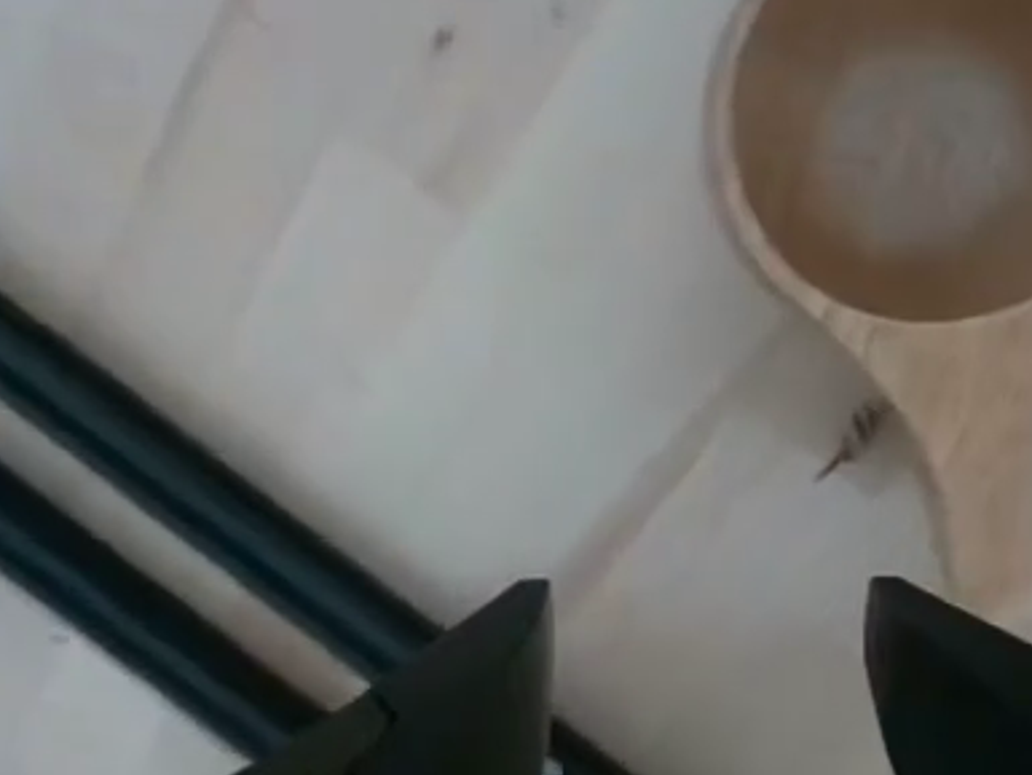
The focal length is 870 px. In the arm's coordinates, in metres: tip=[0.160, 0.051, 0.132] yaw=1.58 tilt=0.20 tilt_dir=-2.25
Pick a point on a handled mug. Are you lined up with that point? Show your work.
Handled mug: pixel (950, 148)
Where the gripper would land: (747, 435)
Gap right in the image ≈ 0.047 m
Gap up in the image ≈ 0.073 m
Image right, in the arm's axes = (cos(yaw), sin(yaw)) = (cos(1.58), sin(1.58)) = (-0.009, 1.000)
Image up, in the arm's axes = (-sin(yaw), cos(yaw)) = (-1.000, -0.009)
Move = gap right × image right + gap up × image up = 0.047 × (-0.009, 1.000) + 0.073 × (-1.000, -0.009) = (-0.073, 0.046) m
Goal = tip + move = (0.160, 0.051) + (-0.073, 0.046) = (0.087, 0.097) m
Distance to move = √((-0.073)² + 0.046²) = 0.086 m
Lined up (within 0.02 m)? 0.086 ≥ 0.02, so no
